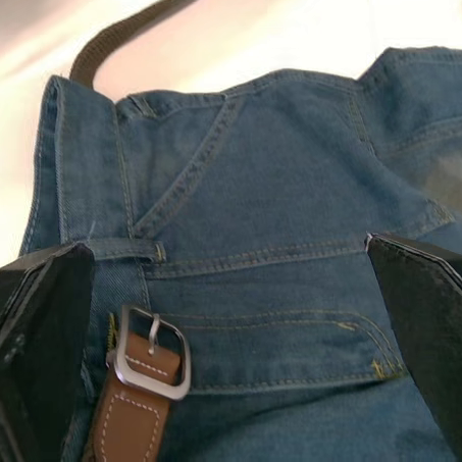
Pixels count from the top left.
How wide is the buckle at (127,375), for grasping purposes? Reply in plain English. The span of the buckle at (127,375) from edge to edge is 3.4 centimeters.
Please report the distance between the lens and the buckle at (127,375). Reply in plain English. The camera's distance to the buckle at (127,375) comes out to 15.7 centimeters.
